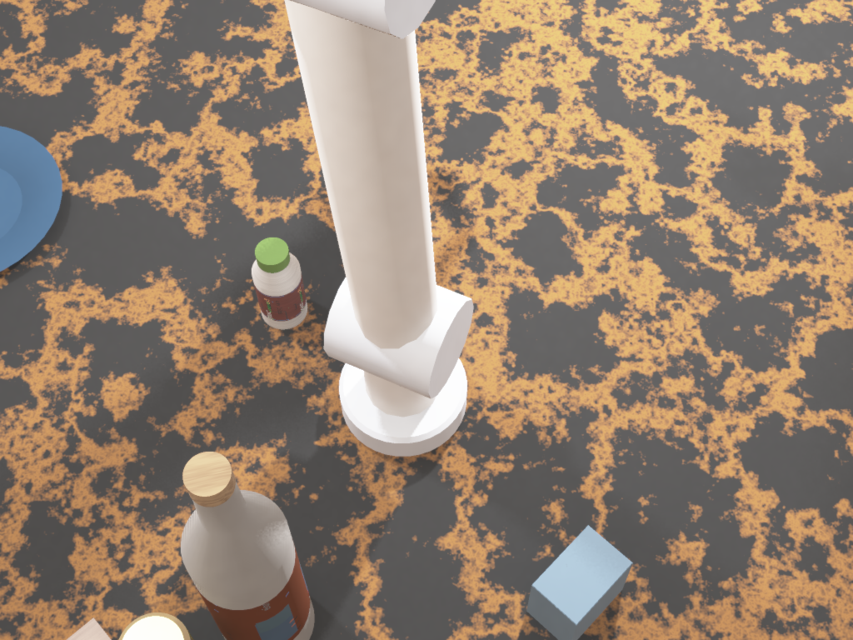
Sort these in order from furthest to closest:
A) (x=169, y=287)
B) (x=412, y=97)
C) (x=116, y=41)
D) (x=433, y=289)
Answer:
(x=116, y=41) > (x=169, y=287) > (x=433, y=289) > (x=412, y=97)

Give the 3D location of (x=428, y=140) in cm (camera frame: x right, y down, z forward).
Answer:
(0.2, -18.9, 124.9)

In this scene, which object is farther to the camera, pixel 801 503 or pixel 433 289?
pixel 801 503

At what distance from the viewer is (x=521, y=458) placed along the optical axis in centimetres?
105.9

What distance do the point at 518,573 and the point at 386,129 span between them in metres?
0.468

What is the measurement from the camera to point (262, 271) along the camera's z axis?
3.492 feet

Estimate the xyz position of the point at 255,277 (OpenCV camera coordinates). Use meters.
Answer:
(-0.155, -0.038, 1.075)

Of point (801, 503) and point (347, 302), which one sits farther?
point (801, 503)

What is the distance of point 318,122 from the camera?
69.0cm

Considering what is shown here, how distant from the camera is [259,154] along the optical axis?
124.2 centimetres

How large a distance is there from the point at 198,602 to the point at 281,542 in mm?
218

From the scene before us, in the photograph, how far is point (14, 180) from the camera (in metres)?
1.223

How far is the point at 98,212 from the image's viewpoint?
1.205m

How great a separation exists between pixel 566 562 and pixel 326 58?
1.589 ft

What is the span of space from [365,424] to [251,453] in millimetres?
110

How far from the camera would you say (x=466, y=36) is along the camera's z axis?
4.347 ft

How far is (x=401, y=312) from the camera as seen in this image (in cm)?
88.2
